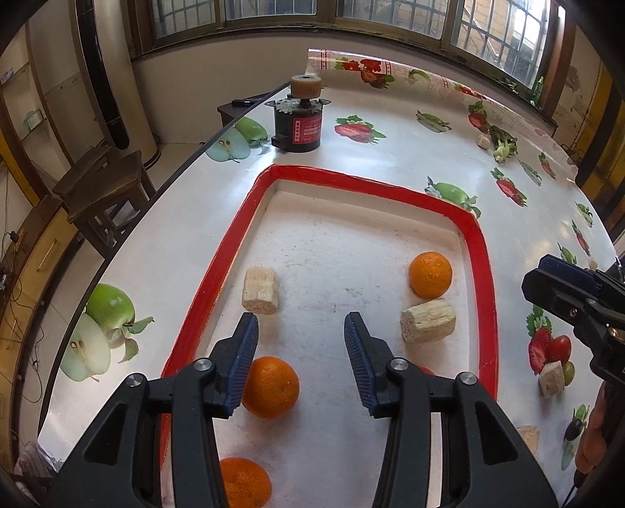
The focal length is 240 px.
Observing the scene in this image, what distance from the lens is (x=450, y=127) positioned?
0.362 meters

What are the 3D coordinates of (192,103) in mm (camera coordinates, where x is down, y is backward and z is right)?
(-1068, -1315, -753)

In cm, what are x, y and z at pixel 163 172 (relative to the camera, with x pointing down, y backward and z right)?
(-61.0, -146.5, -99.1)

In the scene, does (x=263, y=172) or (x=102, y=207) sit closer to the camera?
(x=263, y=172)

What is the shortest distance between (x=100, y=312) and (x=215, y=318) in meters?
0.101

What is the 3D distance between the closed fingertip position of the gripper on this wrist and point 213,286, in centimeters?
6.2

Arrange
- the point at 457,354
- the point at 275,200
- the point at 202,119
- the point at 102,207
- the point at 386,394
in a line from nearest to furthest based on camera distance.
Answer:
the point at 386,394, the point at 457,354, the point at 275,200, the point at 102,207, the point at 202,119

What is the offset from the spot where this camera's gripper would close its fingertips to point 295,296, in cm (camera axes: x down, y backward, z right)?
(-0.7, -4.0, -0.3)

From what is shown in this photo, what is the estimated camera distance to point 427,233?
20.5 centimetres

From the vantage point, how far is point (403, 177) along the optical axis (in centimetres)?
25.3

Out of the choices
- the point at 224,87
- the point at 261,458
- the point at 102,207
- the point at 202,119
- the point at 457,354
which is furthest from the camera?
the point at 202,119

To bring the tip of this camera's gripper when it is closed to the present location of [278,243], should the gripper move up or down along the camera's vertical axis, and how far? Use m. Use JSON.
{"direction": "up", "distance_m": 0.045}

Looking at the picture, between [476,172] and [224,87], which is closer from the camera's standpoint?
[476,172]

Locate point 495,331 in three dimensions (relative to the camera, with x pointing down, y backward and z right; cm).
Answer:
(5.4, -12.6, 14.2)

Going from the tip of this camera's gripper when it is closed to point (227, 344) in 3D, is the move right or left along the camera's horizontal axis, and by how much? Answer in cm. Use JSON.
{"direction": "left", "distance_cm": 3.0}

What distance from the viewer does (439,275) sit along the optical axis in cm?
15.0

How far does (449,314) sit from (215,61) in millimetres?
1626

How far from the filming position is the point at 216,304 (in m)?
0.161

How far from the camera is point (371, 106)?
0.373 m

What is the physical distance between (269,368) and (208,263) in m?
0.103

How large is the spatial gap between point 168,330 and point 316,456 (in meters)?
0.133

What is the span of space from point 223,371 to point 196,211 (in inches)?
6.62

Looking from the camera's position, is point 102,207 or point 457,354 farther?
point 102,207

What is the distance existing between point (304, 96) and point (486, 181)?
0.286 metres

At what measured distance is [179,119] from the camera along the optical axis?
56.63 inches

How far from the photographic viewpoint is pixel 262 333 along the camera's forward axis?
0.508ft

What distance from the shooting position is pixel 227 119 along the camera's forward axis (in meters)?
0.964
